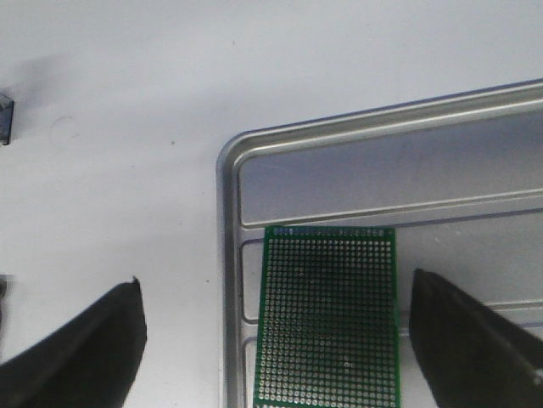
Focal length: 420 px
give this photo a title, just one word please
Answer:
gripper
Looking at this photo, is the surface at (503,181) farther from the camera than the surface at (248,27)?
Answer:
No.
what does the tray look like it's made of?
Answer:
it looks like it's made of shiny grey metal.
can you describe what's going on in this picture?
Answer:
a green board covered in a grid of tiny dots or holes is sitting in a grey metal tray with raised ridges, on a pale surface. two dark, blurry gripper fingers poke in from the bottom, one on each side. a couple of small dark things are cut off at the left edge.
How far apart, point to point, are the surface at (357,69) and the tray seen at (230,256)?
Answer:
~11.8 cm.
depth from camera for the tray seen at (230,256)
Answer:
~20.4 cm.
